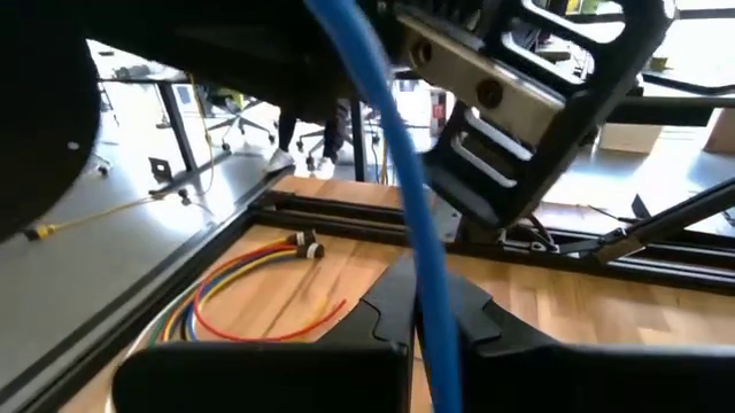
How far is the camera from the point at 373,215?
622 millimetres

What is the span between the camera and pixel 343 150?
292.9 cm

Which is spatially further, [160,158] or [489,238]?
[160,158]

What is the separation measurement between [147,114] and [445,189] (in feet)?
15.699

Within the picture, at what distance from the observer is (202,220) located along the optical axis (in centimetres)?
236.5

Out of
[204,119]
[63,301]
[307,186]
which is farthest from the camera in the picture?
[204,119]

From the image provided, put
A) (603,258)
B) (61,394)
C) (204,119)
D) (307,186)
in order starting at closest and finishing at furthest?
(61,394)
(603,258)
(307,186)
(204,119)

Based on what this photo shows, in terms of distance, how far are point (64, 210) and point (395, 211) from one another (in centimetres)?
292.0

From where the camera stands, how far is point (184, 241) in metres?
2.171

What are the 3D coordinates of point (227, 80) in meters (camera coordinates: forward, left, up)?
(0.100, 0.039, 0.035)

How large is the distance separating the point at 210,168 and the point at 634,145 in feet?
10.975

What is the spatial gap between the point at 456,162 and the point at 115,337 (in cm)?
46.2

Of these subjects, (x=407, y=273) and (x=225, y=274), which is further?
(x=225, y=274)

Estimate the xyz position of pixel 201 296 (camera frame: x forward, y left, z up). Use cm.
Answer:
(47.8, 21.8, -11.2)

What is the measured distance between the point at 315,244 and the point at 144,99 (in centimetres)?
439.0

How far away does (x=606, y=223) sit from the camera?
1.885 ft

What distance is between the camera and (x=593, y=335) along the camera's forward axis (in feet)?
1.318

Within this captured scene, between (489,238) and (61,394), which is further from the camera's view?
(489,238)

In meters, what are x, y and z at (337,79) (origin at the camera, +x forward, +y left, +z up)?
(0.110, 0.010, 0.039)

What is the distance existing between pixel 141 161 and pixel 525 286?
144.65 inches

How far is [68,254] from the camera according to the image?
210.2 centimetres

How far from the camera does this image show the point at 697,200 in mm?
412

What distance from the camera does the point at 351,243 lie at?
0.574 metres
